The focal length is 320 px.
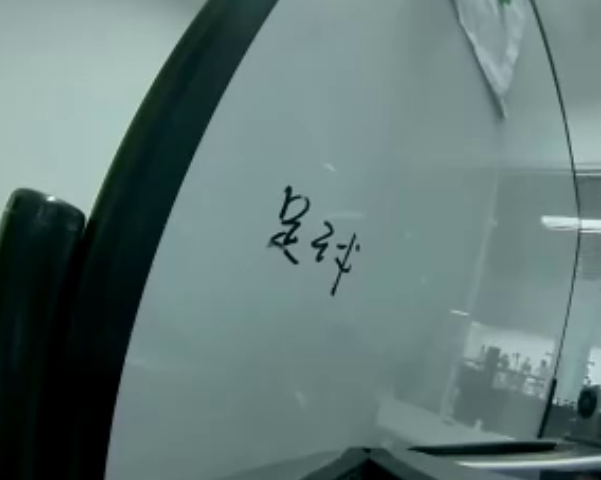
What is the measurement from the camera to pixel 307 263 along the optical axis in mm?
129

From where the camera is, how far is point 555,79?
500mm

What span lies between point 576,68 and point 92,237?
276.3cm

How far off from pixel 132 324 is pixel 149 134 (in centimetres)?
5.4

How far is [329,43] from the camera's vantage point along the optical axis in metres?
0.132

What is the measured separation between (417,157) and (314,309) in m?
0.110

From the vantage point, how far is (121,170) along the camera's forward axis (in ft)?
0.288

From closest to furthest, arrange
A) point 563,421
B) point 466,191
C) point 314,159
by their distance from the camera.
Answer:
1. point 314,159
2. point 466,191
3. point 563,421

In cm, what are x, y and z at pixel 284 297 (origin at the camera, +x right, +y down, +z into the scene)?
(-0.6, 2.2, 12.3)

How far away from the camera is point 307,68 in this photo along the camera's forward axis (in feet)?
0.414

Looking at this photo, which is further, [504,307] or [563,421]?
[563,421]

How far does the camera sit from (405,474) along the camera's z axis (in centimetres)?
7.4

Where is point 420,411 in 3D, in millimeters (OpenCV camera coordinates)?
(82, 120, 192)

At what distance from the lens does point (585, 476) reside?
0.078m

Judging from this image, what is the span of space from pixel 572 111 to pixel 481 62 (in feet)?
7.235

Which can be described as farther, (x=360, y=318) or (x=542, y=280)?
(x=542, y=280)

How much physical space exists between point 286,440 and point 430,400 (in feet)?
0.436

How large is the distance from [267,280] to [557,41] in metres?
2.992

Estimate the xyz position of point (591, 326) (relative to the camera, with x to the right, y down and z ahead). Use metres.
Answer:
(1.478, 0.402, 1.177)

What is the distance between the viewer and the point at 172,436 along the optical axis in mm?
93

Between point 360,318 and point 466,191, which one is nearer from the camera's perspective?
point 360,318

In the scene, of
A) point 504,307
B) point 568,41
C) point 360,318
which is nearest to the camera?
point 360,318

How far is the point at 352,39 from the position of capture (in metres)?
0.141
